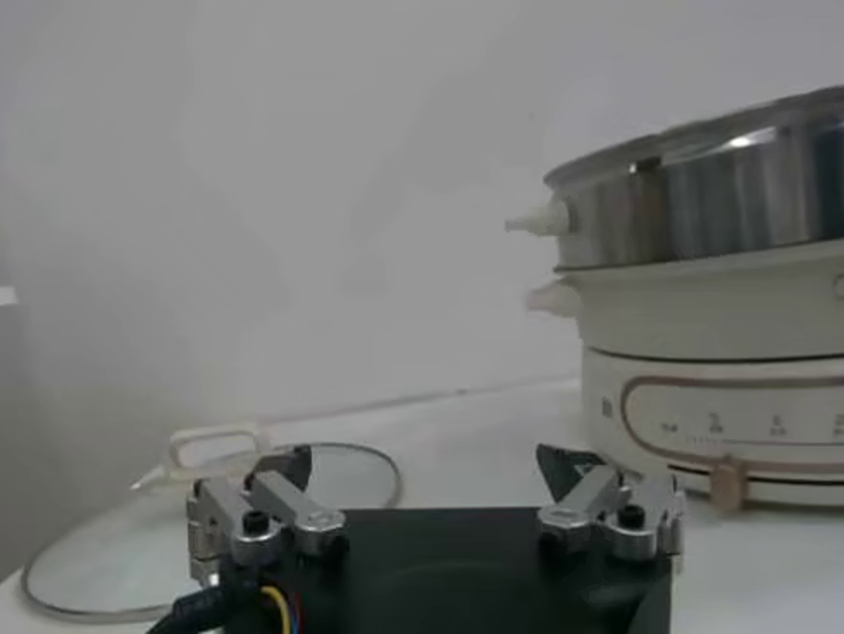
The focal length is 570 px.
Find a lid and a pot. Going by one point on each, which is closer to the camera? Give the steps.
Lid: at (150, 536), depth: about 44.0 cm
Pot: at (770, 379), depth: about 29.5 cm
Compare the depths: 29.5 < 44.0
Answer: pot
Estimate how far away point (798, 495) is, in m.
0.30
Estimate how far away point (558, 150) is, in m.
0.69
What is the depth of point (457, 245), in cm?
70.9
